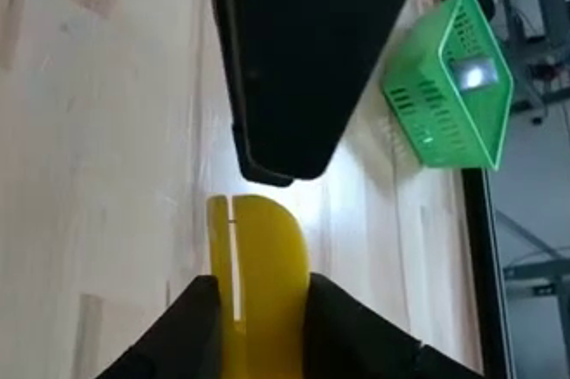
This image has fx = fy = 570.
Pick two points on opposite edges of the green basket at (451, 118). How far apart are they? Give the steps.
Real size ≈ 13.9 cm
Opposite edges: (418, 22), (492, 169)
Size in pixels = sqrt((492 - 418)^2 + (169 - 22)^2) = 165 px
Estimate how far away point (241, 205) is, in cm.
10.1
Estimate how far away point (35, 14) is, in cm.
23.4
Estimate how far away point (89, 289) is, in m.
0.226
